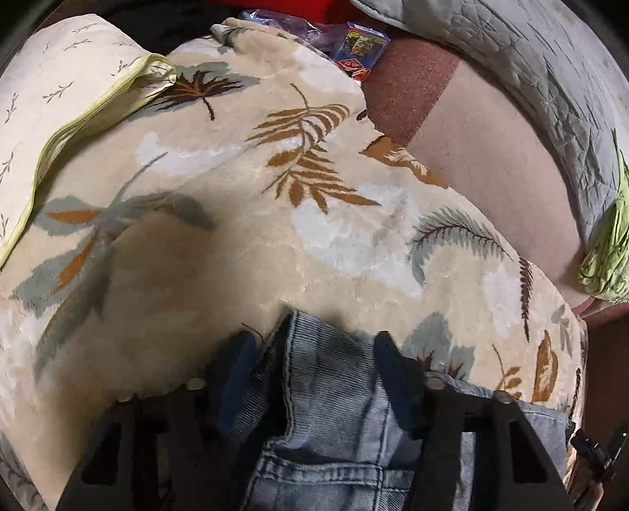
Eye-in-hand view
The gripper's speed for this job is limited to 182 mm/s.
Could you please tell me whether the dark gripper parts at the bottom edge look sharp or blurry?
Somewhat blurry
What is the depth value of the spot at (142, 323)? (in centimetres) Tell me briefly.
Depth: 7.5cm.
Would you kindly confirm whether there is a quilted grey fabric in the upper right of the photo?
Yes, there is.
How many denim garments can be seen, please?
One
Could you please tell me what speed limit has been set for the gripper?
The gripper's speed limit is 182 mm/s.
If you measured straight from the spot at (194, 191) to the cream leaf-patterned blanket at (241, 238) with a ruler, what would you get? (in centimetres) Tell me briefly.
Just about 3.7cm.
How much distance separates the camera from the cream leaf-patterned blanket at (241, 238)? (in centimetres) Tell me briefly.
Maybe 13.1cm.
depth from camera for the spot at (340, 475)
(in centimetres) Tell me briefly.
Estimated at 8.5cm.
